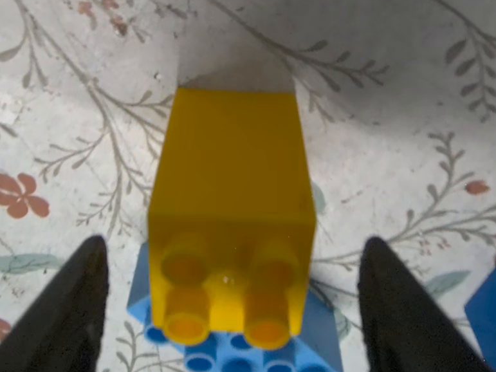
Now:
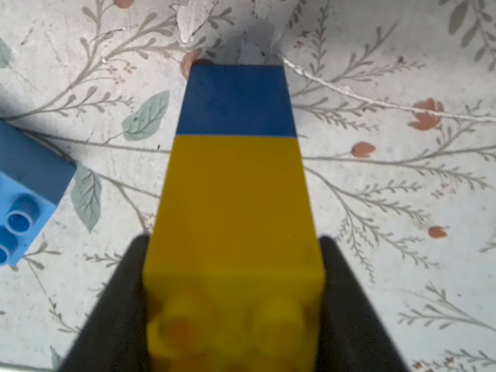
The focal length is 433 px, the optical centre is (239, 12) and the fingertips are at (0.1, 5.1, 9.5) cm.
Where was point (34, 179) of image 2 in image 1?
[325, 349]
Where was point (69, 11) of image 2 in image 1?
[412, 184]
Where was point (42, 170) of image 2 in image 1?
[325, 333]
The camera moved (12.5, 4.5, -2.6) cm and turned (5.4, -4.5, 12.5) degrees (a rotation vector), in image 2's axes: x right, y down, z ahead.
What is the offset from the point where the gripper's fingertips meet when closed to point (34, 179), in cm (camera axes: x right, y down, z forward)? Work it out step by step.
Match in image 1: (325, 349)
Lens distortion: small
Without the rotation = (325, 349) rotated by (-5.4, 4.5, -12.5) degrees = (454, 396)
Parallax in x = 454 − 34 = 420 px
Pixels from centre = 454 − 239 = 215 px
Depth = (focal length × move right − pixels from centre × move ahead) ÷ parallax = (433 × 12.5 − 215 × (-2.6)) ÷ 420 = (5412.5 − (-559)) ÷ 420 = 5971.5 ÷ 420 = 14.2 cm
Right of the camera ≈ -6.7 cm
Down from the camera ≈ 5.1 cm
From the fingertips = (right, down, depth) − fingertips = (-6.7, 5.1, 14.2) − (0.1, 5.1, 9.5) = (-6.8, 0.0, 4.7) cm
If I closed now, would that point be between the fingertips? no
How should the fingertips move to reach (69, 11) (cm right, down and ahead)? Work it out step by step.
Match in image 1: (412, 184)
Lens distortion: small
Without the rotation = (412, 184) rotated by (-5.4, 4.5, -12.5) degrees = (502, 191)
Parallax in x = 502 − 69 = 433 px
Pixels from centre = 502 − 239 = 263 px
Depth = (focal length × move right − pixels from centre × move ahead) ÷ parallax = (433 × 12.5 − 263 × (-2.6)) ÷ 433 = (5412.5 − (-683.8)) ÷ 433 = 6096.3 ÷ 433 = 14.1 cm
Right of the camera = (x − centre x) × depth ÷ focal length = (69 − 239) × 14.1 ÷ 433 = -5.5 cm
Down from the camera = (y − centre y) × depth ÷ focal length = (11 − 12) × 14.1 ÷ 433 = 0.0 cm
From the fingertips = (right, down, depth) − fingertips = (-5.5, 0.0, 14.1) − (0.1, 5.1, 9.5) = (-5.6, -5.1, 4.6) cm
If I closed now, would that point be between the fingertips? no
